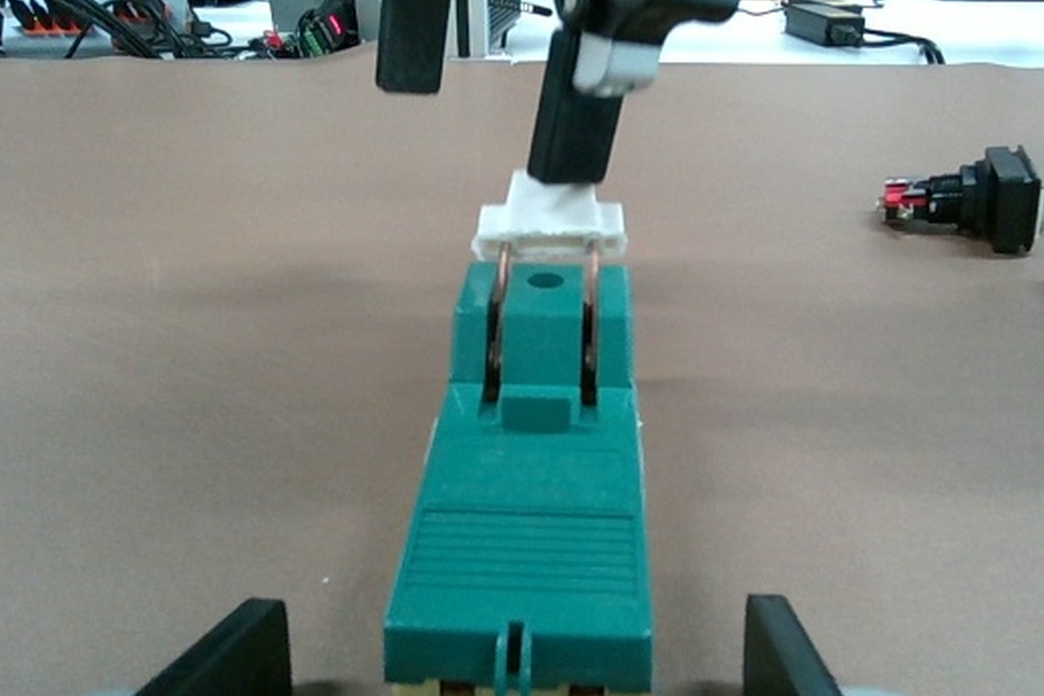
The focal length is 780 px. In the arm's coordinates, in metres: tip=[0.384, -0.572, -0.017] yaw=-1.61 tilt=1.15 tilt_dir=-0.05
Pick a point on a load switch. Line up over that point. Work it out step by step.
Load switch: at (519, 540)
Where the gripper would land: (512, 639)
Offset right in the image ≈ 0.003 m
Offset up in the image ≈ -0.012 m, ignoring height (the point only appears above the landing spot because of the viewpoint)
Image right, in the arm's axes = (cos(yaw), sin(yaw)) = (cos(-1.61), sin(-1.61)) = (-0.039, -0.999)
Image up, in the arm's axes = (-sin(yaw), cos(yaw)) = (0.999, -0.039)
Move = offset right * image right + offset up * image up = 0.003 * (-0.039, -0.999) + (-0.012) * (0.999, -0.039) = (-0.012, -0.003) m
Target = tip + move = (0.384, -0.572) + (-0.012, -0.003) = (0.372, -0.575) m
Distance to move = sqrt((-0.012)^2 + (-0.003)^2) = 0.012 m
Already lined up (within 0.02 m)? 0.012 < 0.02, so yes
